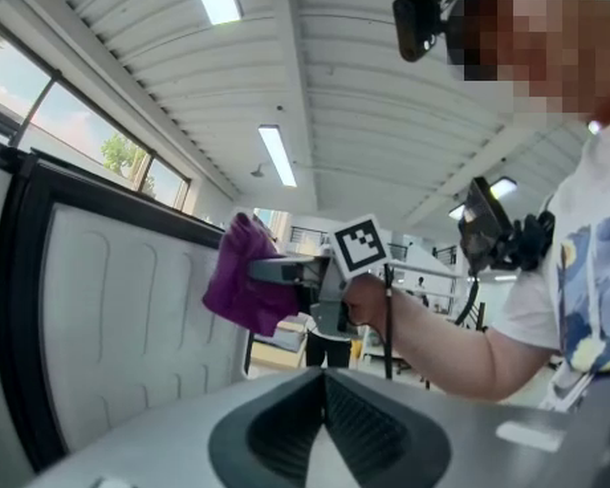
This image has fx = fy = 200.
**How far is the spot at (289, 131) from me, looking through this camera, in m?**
roughly 2.20 metres

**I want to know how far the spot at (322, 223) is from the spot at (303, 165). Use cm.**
roughly 148 centimetres

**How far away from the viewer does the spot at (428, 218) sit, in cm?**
roughly 307 centimetres

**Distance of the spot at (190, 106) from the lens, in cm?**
roughly 193 centimetres

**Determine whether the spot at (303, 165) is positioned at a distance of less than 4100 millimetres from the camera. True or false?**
true

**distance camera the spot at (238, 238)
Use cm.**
roughly 25 centimetres

